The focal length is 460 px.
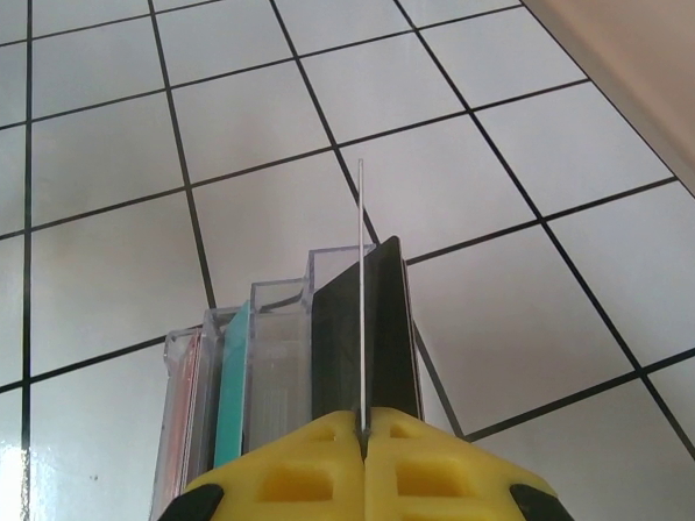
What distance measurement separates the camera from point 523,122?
12.48 inches

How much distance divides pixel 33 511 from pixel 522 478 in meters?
0.235

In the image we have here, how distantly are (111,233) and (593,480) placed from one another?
0.960ft

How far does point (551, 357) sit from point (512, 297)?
37mm

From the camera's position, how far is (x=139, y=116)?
0.332 m

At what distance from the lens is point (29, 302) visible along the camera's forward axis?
0.853ft

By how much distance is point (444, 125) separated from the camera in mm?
318

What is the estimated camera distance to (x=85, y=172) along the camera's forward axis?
1.009 ft

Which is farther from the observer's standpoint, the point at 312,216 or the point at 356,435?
the point at 312,216

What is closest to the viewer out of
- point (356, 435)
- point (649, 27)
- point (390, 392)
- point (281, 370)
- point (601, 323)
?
point (356, 435)

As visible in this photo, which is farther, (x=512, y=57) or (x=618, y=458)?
(x=512, y=57)

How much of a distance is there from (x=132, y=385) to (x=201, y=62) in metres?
0.252

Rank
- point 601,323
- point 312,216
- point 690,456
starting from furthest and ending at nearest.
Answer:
1. point 312,216
2. point 601,323
3. point 690,456

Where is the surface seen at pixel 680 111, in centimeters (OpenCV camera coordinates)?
(22.3, -10.0, 30.3)

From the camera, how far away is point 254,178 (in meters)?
0.300

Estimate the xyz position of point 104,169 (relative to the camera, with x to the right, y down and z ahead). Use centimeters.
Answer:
(-16.2, -6.1, 30.8)

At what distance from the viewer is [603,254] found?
26.3cm

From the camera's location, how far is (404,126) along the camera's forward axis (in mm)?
319

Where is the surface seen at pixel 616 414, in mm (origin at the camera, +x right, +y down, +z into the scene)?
(131, 75, 218)

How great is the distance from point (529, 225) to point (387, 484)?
24.2cm

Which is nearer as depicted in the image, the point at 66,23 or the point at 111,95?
the point at 111,95

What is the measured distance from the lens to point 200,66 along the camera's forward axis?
358 millimetres

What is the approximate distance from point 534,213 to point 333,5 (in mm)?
253
